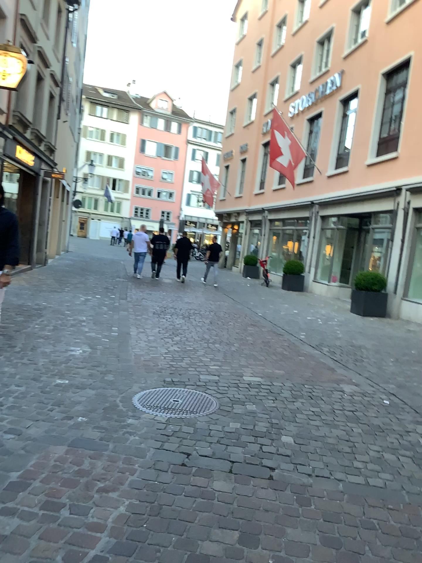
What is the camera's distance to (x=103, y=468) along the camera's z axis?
265 cm

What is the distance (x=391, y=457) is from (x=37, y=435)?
238 centimetres

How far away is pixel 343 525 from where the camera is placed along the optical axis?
7.64ft

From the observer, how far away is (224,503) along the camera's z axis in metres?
2.41

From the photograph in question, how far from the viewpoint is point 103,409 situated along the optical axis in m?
3.57

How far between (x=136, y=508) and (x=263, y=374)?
2.83 m

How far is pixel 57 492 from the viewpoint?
235 centimetres

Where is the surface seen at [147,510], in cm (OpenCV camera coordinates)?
(-31, 114, 228)

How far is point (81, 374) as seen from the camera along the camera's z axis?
169 inches

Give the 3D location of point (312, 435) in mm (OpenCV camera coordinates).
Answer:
(752, 1181, 3463)

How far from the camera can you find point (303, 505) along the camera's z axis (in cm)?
247

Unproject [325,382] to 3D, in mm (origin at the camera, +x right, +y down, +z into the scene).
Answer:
(1187, 1107, 4840)

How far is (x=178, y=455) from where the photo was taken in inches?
115

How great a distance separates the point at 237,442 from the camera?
3195mm
